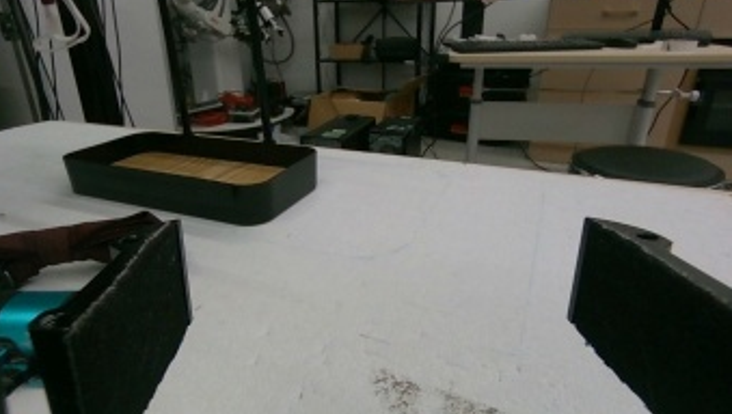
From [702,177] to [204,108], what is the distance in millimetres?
2620

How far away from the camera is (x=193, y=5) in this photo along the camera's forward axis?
8.458 feet

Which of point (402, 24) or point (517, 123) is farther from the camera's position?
point (402, 24)

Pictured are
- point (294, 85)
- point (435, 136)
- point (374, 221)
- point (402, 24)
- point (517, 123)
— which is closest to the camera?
point (374, 221)

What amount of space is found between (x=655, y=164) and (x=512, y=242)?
1061mm

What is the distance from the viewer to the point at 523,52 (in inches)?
54.70

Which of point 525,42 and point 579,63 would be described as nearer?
point 579,63

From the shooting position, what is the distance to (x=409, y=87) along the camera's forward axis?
2680mm

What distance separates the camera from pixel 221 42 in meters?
2.995

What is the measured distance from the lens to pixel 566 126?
187.2cm

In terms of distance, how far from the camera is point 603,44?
4.885 feet

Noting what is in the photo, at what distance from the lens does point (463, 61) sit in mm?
1392

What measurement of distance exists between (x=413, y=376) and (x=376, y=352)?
0.80 inches

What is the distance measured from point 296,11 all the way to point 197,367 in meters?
3.407

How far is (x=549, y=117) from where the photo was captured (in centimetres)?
186.6

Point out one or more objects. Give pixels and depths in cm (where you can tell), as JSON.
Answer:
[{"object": "tray", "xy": [199, 197], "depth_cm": 32.0}, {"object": "brown bow tie", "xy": [5, 255]}]

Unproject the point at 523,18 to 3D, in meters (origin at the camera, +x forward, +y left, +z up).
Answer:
(2.771, -0.886, 1.070)

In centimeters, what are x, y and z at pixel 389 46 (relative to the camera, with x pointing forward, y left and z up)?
(297.5, -14.0, 99.8)
